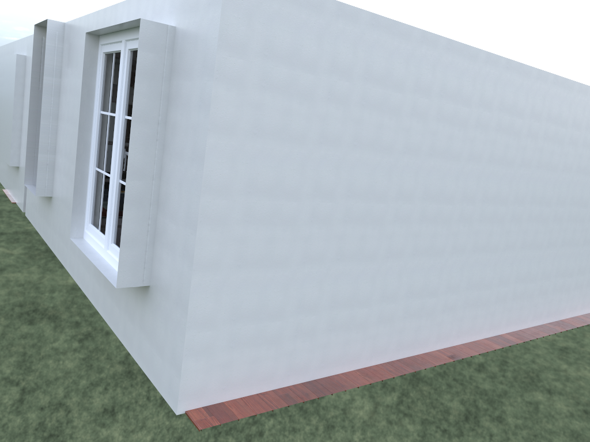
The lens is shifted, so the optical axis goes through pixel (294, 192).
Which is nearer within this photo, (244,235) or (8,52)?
(244,235)

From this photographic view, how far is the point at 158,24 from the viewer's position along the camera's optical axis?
3671mm

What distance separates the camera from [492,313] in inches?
226

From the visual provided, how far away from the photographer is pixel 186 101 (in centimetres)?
355

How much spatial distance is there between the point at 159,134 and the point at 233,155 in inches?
29.3

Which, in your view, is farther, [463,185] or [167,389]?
[463,185]

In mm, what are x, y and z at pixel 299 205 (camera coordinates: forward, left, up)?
(3833, -32, -100)

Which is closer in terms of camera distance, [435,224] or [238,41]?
[238,41]

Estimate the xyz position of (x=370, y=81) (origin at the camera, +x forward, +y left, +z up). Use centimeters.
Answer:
(403, -60, 88)

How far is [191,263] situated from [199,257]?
2.5 inches

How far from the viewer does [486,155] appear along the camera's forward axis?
5106mm

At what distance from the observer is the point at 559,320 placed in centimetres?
672

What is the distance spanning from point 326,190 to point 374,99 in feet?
2.76

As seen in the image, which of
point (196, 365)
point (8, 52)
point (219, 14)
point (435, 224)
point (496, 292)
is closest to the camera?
point (219, 14)

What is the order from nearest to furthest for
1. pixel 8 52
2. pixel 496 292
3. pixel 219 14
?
pixel 219 14 → pixel 496 292 → pixel 8 52

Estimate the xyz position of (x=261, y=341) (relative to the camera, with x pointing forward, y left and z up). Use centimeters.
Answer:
(385, 25, -113)

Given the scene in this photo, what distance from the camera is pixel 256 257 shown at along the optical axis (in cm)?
369

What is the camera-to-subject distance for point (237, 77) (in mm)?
3336

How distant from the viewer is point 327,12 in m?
3.66

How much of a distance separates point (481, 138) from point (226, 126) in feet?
9.25

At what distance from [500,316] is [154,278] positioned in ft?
13.1

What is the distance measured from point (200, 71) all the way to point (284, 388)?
2.52 meters

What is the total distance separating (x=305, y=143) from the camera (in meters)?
3.76
